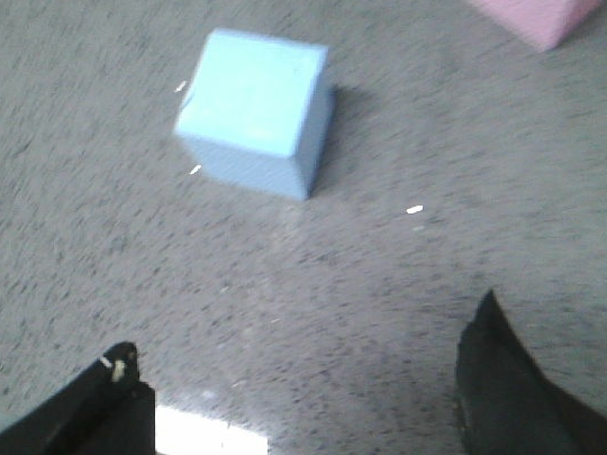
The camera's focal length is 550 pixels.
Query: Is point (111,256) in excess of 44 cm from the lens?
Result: No.
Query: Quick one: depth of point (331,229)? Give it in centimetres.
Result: ~30.4 cm.
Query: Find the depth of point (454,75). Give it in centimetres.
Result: ~32.6 cm.
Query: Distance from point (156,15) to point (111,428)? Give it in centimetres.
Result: ~32.6 cm.
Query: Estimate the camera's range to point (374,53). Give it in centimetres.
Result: ~33.7 cm.
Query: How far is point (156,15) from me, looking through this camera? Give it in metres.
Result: ~0.363 m.
